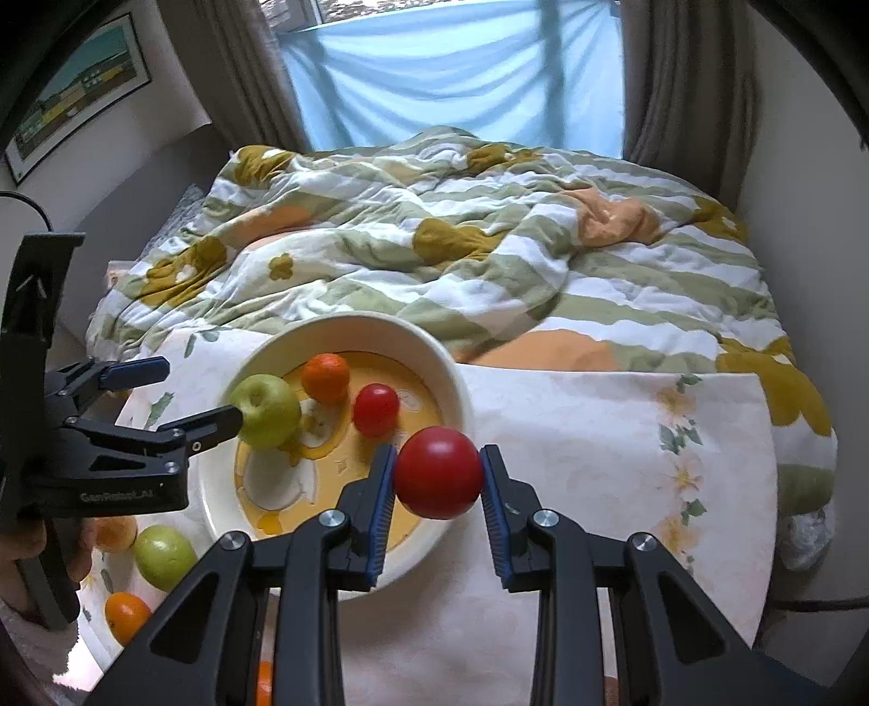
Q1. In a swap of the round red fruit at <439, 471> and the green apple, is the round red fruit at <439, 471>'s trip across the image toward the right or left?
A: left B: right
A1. A

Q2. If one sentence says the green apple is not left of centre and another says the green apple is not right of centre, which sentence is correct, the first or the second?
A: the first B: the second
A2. B

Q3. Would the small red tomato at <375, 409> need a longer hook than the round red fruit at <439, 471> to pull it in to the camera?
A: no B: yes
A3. B

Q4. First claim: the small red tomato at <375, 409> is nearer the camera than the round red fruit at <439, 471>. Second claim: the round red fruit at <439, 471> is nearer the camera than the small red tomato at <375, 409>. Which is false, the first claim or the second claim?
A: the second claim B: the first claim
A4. B

